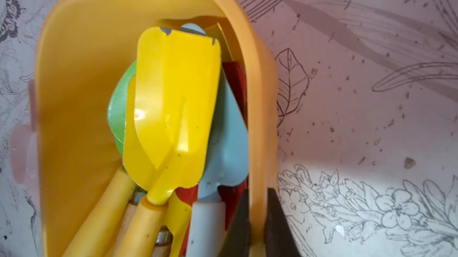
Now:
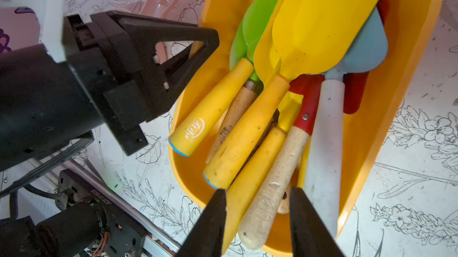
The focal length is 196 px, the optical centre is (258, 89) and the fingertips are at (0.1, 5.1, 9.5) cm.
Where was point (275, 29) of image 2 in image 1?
[139, 128]
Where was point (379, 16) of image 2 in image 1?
[232, 92]
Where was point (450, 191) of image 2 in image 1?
out of view
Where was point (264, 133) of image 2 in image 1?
out of view
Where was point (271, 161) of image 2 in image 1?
out of view
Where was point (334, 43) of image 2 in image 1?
[202, 137]
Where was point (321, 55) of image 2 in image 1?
[195, 155]
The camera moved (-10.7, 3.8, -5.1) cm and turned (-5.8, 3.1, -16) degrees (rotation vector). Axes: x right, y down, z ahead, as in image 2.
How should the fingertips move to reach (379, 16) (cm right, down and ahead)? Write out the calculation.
Match in image 1: (232, 92)
Lens distortion: small
Corrected for the turn = (232, 92) rotated by (5.8, -3.1, 16) degrees = (224, 63)
Disparity in x = 224 - 379 = -155 px
Pixels from centre = 224 - 258 = -34 px
Depth = (focal length * move right - pixels from centre * move ahead) / disparity = (196 * (-10.7) - (-34) * (-5.1)) / (-155) = (-2097.2 - 173.4) / (-155) = -2270.6 / (-155) = 14.6 cm
Right of the camera ~ 9.1 cm
Down from the camera ~ -5.1 cm
From the fingertips = (right, down, depth) - fingertips = (9.1, -5.1, 14.6) - (0.1, 5.1, 9.5) = (9.0, -10.2, 5.1) cm
If I closed now, would that point be between the fingertips? no
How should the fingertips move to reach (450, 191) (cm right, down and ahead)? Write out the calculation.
Match in image 1: out of view, so can't triangulate
Estimated depth ~ 17.4 cm
Right of the camera ~ 17.2 cm
Down from the camera ~ 8.5 cm
From the fingertips = (right, down, depth) - fingertips = (17.2, 8.5, 17.4) - (0.1, 5.1, 9.5) = (17.1, 3.4, 7.9) cm
If I closed now, would that point be between the fingertips? no
